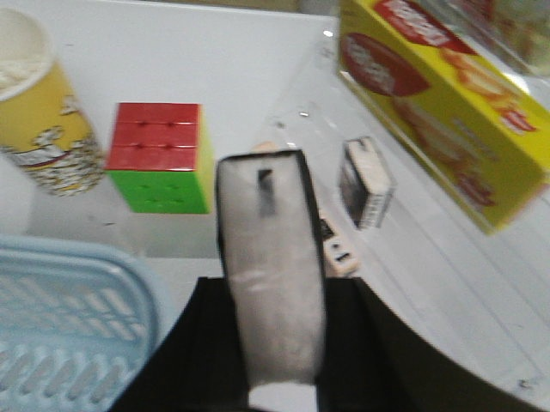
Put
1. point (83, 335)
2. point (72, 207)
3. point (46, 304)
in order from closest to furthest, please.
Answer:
point (46, 304), point (83, 335), point (72, 207)

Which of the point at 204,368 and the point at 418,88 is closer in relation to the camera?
the point at 204,368

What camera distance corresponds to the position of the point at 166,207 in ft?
1.56

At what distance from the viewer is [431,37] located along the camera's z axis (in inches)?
11.46

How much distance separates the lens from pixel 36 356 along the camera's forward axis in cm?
40.1

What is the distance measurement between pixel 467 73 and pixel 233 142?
1.042ft

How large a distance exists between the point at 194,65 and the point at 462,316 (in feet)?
1.53

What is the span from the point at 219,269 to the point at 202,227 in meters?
0.06

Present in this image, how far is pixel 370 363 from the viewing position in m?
0.08

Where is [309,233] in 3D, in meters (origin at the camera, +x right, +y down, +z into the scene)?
(0.008, 0.008, 0.095)

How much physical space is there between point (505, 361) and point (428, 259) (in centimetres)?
11.9

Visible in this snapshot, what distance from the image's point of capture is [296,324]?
3.51 inches

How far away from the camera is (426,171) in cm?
34.2

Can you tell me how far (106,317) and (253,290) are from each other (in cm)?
28.9

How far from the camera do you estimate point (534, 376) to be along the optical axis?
16.12 inches

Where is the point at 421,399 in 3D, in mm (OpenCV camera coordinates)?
(24, 33, 68)

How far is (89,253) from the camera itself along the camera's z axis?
26.5cm

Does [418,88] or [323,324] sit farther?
[418,88]

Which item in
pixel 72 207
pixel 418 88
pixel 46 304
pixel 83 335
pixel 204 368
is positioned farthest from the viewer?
pixel 72 207

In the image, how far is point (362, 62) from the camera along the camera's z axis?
34.4cm

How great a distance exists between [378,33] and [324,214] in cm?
16.2

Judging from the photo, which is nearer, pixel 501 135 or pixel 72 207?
pixel 501 135

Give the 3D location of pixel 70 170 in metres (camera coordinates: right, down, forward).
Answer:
(-0.218, -0.028, 0.459)
